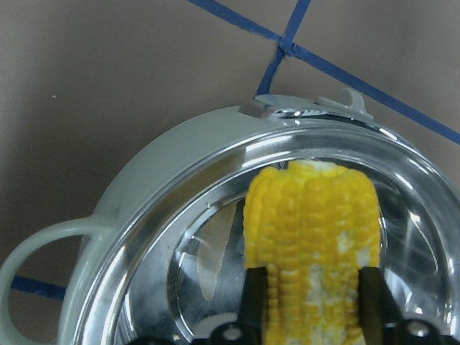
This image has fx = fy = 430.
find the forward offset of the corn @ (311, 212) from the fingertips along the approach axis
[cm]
1.1 centimetres
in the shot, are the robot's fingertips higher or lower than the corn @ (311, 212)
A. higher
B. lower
B. lower
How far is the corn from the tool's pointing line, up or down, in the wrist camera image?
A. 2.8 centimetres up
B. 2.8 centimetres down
A. 2.8 centimetres up
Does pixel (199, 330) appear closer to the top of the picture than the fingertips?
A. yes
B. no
B. no
